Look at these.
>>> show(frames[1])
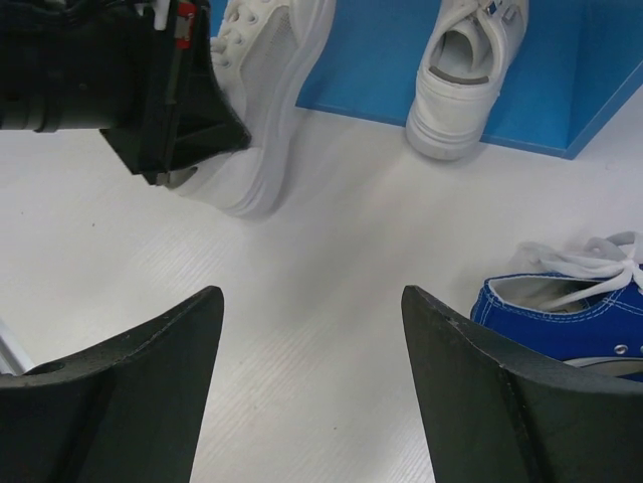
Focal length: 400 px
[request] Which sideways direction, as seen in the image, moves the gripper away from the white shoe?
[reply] left
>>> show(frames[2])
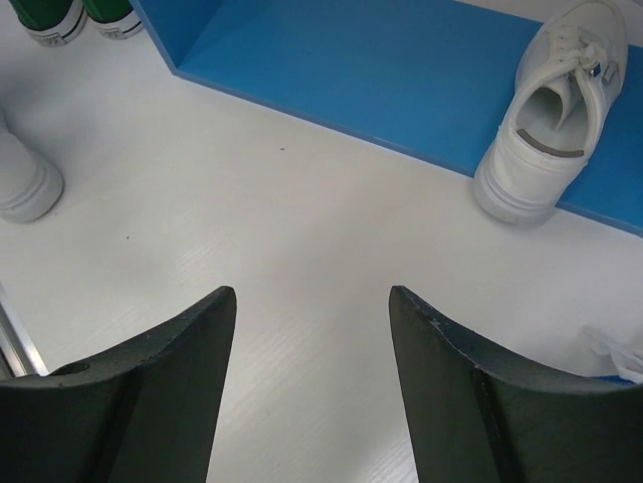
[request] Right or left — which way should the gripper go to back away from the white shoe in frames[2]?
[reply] left
